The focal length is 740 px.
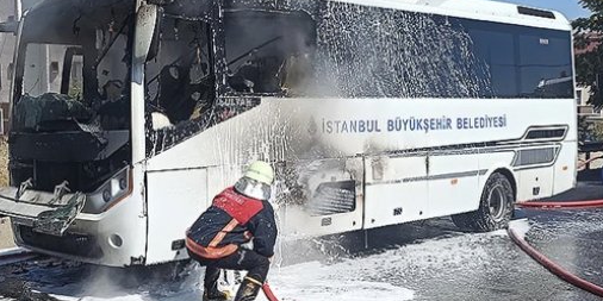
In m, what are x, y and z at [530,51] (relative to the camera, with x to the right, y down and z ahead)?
(3.18, -1.38, 10.87)

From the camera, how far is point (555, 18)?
456 inches

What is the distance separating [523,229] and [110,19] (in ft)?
22.0

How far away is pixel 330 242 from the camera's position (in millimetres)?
9049

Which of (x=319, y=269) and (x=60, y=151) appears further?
(x=319, y=269)

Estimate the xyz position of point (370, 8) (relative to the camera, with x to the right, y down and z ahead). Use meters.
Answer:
(0.74, -1.55, 8.29)

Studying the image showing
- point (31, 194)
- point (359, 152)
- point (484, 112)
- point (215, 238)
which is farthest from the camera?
point (484, 112)

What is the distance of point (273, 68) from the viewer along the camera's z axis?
290 inches

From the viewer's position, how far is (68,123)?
6634mm

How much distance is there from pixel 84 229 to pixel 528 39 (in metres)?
7.14

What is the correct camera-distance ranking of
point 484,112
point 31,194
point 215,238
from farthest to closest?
point 484,112 → point 31,194 → point 215,238

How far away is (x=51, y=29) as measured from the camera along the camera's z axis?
23.8 ft

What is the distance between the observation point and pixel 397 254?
29.2 feet

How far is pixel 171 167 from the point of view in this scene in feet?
21.1

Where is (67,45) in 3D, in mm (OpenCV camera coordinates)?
(-2357, -1061, 7300)

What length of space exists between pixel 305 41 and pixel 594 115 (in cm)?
3048

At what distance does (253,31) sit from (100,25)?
1.46 m

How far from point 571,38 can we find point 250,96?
6638mm

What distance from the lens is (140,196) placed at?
20.4 feet

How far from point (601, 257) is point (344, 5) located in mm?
4088

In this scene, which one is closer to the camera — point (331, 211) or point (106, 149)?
point (106, 149)

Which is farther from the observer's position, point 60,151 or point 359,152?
point 359,152

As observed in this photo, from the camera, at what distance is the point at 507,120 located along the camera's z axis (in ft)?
34.1
